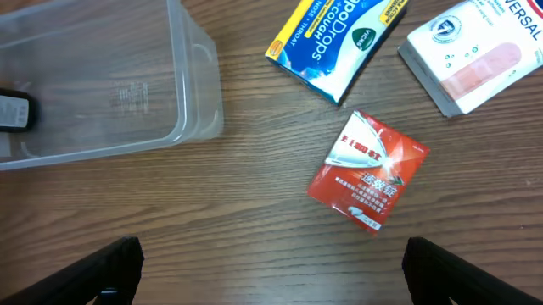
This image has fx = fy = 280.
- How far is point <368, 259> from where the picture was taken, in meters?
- 0.27 meters
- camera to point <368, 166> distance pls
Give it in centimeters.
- 23 centimeters
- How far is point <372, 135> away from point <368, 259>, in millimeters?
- 123 millimeters
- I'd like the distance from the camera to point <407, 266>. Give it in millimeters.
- 92 millimeters
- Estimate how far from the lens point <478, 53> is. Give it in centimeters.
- 20 centimeters
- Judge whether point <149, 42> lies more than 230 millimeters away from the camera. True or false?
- true
